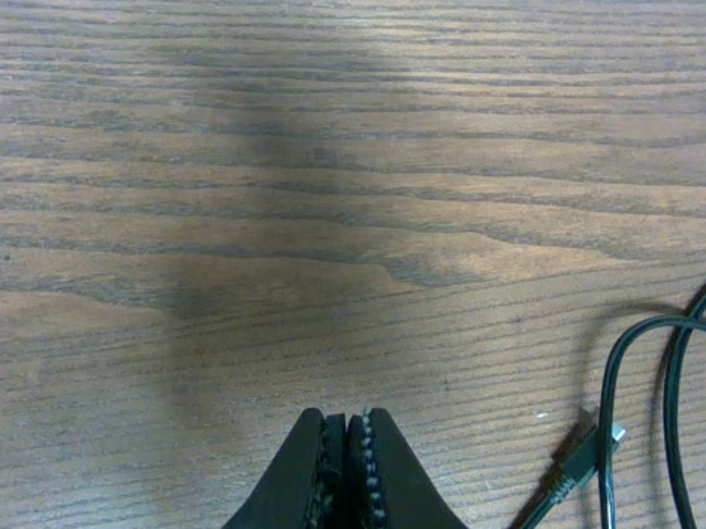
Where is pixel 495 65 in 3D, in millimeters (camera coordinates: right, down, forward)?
(63, -88, 214)

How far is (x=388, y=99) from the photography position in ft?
0.656

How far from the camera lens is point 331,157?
18.9cm

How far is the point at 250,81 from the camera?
0.191 m

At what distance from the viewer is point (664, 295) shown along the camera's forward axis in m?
0.202

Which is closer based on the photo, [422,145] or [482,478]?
[482,478]

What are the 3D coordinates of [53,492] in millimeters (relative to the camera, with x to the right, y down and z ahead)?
(-91, 69, 145)

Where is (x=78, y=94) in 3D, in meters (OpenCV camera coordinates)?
(-0.101, -0.063, 0.177)

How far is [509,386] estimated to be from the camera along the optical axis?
7.09 inches

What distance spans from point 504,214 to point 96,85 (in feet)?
0.541

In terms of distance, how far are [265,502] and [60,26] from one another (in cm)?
19.9

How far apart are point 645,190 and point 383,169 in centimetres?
11.8

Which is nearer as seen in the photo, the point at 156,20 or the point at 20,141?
the point at 20,141

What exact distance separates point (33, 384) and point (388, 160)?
0.479 ft

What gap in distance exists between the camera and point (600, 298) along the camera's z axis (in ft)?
0.644

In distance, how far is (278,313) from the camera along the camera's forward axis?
17.1 centimetres

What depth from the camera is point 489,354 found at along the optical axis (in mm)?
182

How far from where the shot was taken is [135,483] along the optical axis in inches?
5.90

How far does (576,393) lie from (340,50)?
0.166 m

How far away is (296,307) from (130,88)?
0.340 feet
